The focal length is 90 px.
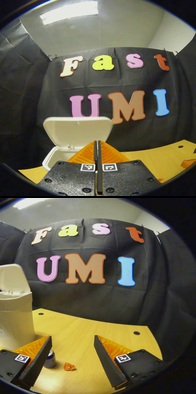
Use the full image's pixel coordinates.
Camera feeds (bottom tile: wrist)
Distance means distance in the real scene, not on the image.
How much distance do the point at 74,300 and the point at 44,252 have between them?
0.694 m

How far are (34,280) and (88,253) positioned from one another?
65.4 centimetres

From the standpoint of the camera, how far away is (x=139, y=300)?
744mm

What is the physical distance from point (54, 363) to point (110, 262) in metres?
0.843

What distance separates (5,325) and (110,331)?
0.606 meters

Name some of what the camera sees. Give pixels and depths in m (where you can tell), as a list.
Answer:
- wooden table (90,337): 0.477 m
- small crumpled orange paper (69,367): 0.220 m
- pop can (50,359)
- white desktop bin (8,323): 0.170 m

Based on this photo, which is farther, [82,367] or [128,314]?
[128,314]

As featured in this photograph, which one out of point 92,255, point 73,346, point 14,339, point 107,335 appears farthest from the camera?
point 92,255

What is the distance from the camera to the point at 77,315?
79.1 cm

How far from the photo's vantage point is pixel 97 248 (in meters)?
0.733

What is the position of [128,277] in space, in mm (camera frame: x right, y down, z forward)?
(267, -185, 737)

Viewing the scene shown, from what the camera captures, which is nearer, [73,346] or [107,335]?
[73,346]

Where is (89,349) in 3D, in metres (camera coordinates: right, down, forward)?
(-0.025, 0.290, 0.359)

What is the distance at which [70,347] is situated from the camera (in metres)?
0.345

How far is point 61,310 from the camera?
794 millimetres

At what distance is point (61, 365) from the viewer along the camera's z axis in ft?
0.719

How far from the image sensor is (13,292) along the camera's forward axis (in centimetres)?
27.8

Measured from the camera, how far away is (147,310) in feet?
2.446
